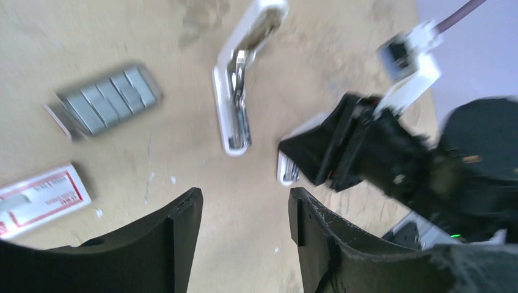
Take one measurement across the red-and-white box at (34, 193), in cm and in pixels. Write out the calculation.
Physical span ≈ 3.6 cm
Edges: (28, 178), (47, 222)
Apparent span = √((47 - 28)² + (222 - 178)²) = 48 px
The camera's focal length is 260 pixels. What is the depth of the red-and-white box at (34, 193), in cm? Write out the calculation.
Depth = focal length · physical span / apparent span = 260 · 3.6 / 48 = 19.5 cm
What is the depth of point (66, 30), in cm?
22.6
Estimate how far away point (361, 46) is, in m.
0.468
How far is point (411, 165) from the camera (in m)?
0.216
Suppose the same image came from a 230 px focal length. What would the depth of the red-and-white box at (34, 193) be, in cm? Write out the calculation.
Depth = focal length · physical span / apparent span = 230 · 3.6 / 48 = 17.2 cm
